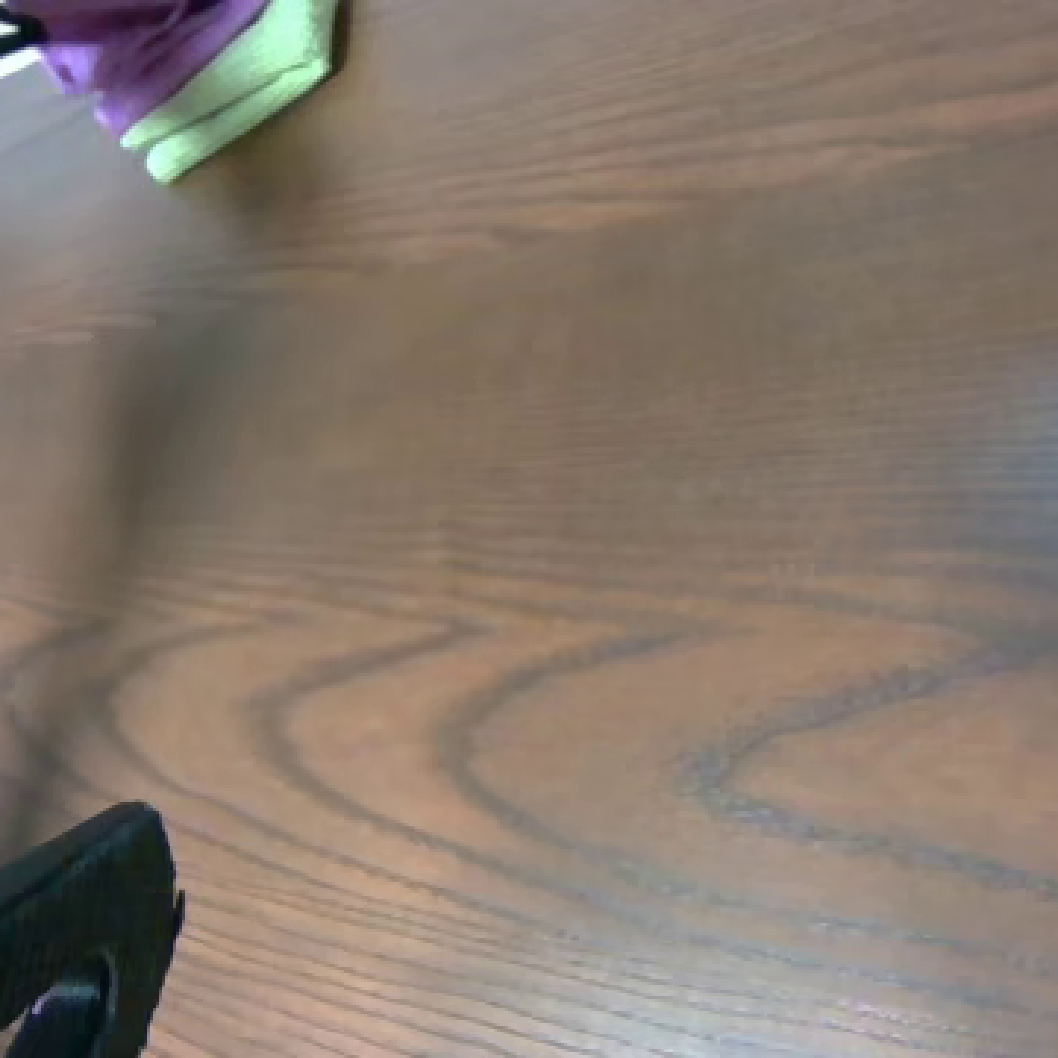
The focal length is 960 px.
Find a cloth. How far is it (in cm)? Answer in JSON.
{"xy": [268, 69], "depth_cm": 56.6}
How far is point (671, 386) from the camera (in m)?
0.350
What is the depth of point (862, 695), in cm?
27.1
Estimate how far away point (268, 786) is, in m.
0.365
